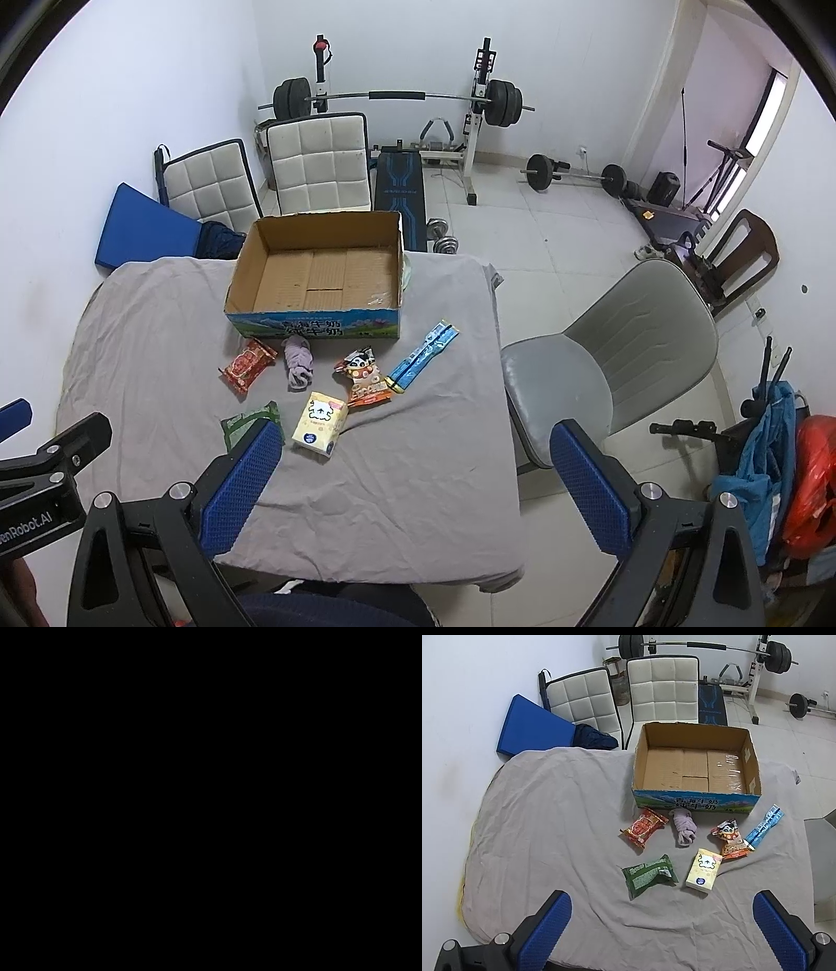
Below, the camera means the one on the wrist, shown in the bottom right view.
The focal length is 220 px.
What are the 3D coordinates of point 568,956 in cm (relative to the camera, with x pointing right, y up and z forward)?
(-16.7, -37.3, 43.8)

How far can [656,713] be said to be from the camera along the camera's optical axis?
1232 mm

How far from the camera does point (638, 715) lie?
1259mm

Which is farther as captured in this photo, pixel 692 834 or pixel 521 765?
pixel 521 765

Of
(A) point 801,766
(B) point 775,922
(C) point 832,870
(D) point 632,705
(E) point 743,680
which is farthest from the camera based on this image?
(E) point 743,680

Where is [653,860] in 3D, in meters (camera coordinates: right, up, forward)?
(0.061, -0.143, 0.536)

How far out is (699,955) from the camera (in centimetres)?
39.1

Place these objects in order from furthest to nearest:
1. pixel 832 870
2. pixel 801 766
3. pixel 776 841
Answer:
pixel 801 766 > pixel 832 870 > pixel 776 841

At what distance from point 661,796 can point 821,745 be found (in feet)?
6.920

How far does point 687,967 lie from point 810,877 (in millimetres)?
410

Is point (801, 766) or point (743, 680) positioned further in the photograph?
point (743, 680)

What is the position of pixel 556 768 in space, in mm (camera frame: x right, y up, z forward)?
(-263, 127, 761)

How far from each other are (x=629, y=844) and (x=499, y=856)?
43.7 cm

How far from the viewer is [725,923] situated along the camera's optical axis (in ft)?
1.373

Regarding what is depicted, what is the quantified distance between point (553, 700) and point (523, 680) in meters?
0.236

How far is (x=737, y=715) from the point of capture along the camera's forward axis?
1.807 meters

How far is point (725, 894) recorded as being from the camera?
1.493 feet

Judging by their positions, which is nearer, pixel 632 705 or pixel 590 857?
pixel 590 857

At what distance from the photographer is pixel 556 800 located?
691mm

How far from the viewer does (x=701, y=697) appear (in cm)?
171.2

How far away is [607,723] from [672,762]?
0.700 m

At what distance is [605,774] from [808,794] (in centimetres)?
151.3

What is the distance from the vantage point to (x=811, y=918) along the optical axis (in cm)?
36.2
